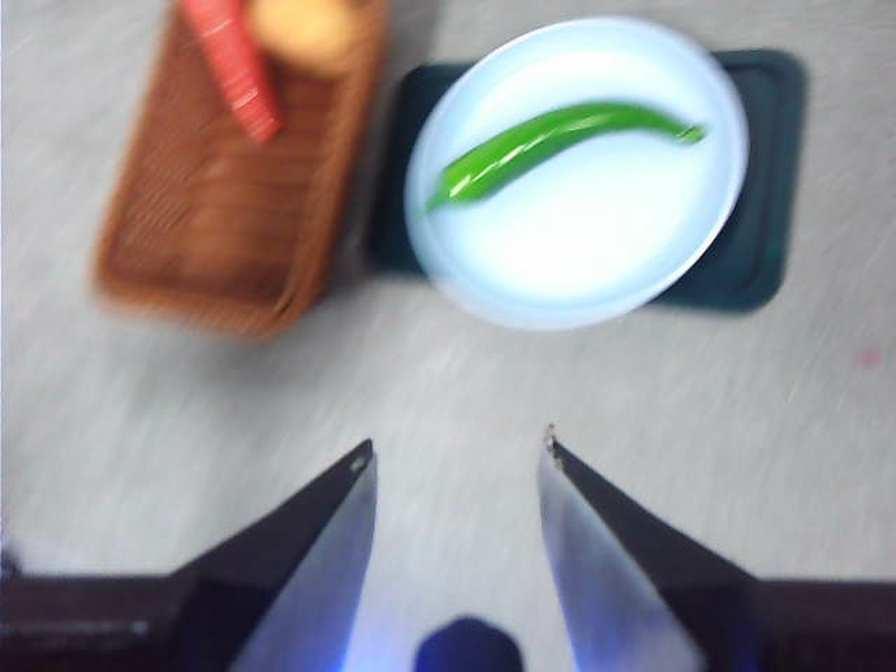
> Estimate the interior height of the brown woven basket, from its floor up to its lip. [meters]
Roughly 0.055m.
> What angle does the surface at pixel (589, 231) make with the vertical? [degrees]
Roughly 89°.
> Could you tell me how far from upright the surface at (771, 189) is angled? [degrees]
Roughly 82°.
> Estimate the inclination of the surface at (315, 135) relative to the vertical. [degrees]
Roughly 88°.
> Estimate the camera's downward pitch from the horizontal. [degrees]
Roughly 65°.
